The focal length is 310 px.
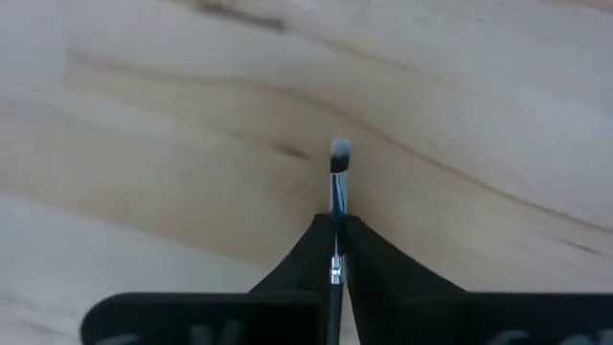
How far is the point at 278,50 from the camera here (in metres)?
0.08

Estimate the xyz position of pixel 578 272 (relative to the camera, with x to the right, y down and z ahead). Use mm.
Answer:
(92, 33, 104)

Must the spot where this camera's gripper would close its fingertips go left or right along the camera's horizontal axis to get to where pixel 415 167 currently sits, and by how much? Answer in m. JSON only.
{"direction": "right", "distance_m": 0.022}

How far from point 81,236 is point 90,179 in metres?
0.02

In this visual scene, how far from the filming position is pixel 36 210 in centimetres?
9.7

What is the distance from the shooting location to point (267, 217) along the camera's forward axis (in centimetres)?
9.8

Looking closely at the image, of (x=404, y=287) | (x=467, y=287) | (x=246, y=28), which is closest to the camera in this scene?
(x=404, y=287)

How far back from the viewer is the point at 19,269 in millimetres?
104

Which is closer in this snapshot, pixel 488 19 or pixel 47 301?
pixel 488 19

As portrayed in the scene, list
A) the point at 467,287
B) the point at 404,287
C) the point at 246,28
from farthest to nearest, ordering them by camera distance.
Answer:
the point at 467,287 → the point at 246,28 → the point at 404,287

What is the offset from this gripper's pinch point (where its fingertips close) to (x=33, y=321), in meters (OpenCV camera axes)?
(-0.108, 0.034, 0.001)

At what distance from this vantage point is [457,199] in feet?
0.32

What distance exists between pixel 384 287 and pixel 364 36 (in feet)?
0.20

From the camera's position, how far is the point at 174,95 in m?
0.09

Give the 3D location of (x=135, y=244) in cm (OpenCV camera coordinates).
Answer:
(-5.6, 2.3, 10.1)

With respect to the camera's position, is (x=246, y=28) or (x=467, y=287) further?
(x=467, y=287)

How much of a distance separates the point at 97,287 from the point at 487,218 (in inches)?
5.19

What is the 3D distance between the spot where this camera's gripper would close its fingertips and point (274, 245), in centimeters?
2.3

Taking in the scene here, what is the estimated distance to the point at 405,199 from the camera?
0.10m

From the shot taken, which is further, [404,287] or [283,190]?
[283,190]

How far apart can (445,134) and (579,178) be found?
45mm

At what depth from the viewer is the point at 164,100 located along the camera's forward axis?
8.7cm

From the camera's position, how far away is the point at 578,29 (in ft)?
0.27

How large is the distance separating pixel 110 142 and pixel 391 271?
8.5 cm

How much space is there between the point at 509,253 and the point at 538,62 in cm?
6.0

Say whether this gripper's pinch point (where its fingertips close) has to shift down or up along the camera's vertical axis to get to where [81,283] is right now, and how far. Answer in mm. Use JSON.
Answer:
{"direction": "down", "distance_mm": 19}

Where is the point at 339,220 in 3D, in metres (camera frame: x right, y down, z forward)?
(0.010, 0.015, 0.098)
